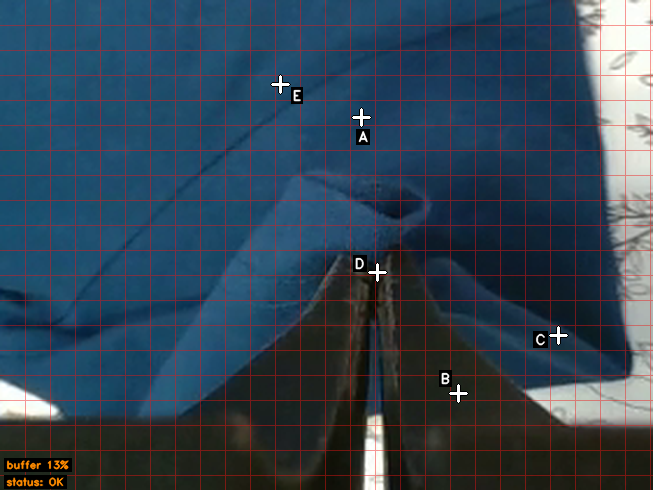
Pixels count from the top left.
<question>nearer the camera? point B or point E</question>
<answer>Point B.</answer>
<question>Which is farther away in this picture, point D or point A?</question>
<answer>Point A.</answer>
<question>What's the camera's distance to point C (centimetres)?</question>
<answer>Around 20.5 cm.</answer>
